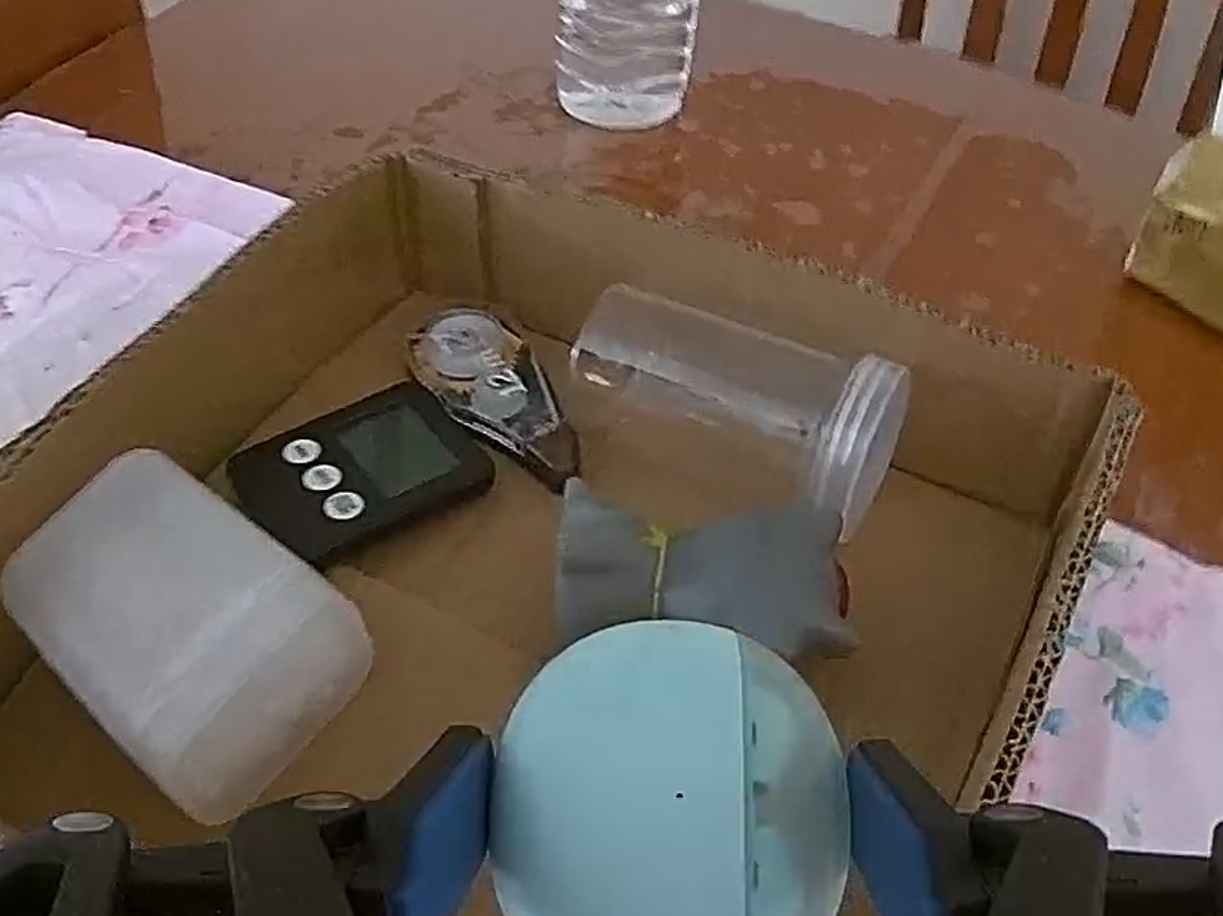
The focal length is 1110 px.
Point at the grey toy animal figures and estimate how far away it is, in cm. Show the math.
Pixel: (711, 570)
Edges: (556, 562), (844, 584)
Size in pixels = √((844 − 556)² + (584 − 562)²) = 289 px
Real size ≈ 6.8 cm
Distance from the camera = focal length × real size ÷ size in pixels = 1110 × 6.8 ÷ 289 = 26.1 cm
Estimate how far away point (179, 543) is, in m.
0.250
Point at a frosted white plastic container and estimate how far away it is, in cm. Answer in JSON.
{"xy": [185, 637], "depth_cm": 23.5}
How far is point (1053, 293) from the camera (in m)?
0.426
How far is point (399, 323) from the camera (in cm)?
37.3
